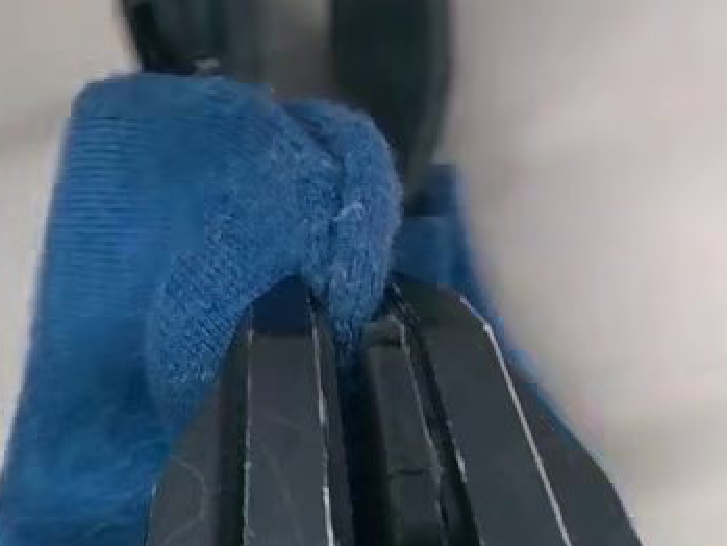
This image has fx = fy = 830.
**Question:** Am I right that pixel (315, 73) is closer to the camera than pixel (80, 149), or not? Format: JSON
**Answer:** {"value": false}

**Question:** which one is more distant pixel (61, 349) or pixel (353, 19)
Format: JSON
**Answer:** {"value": "pixel (353, 19)"}

**Question:** At what distance from the camera does pixel (121, 461) appear? Give it in m. Format: JSON
**Answer:** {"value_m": 0.104}

**Question:** Tell me by how much pixel (123, 192) is farther from the camera than pixel (419, 528). Give it in m. Format: JSON
**Answer:** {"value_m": 0.042}

